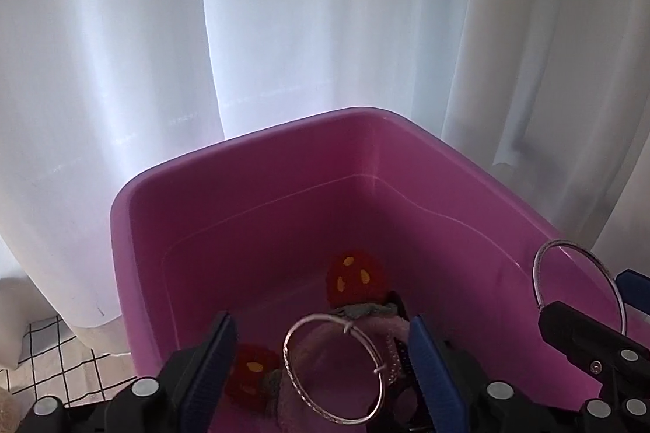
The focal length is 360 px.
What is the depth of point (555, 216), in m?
0.374
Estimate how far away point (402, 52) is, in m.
0.305
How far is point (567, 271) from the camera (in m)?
0.198
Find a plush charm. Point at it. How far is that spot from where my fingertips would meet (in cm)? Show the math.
Where the fingertips would meet: at (322, 321), depth ≈ 13.1 cm
Plush charm: at (357, 279), depth ≈ 30.6 cm
Forward = object depth − fingertip depth = 30.6 − 13.1 = 17.5 cm
Right of the fingertips ≈ 3.0 cm
Down from the fingertips ≈ 0.9 cm
Distance = √(forward² + right² + down²) = √(17.5² + 3.0² + 0.9²) = 17.8 cm
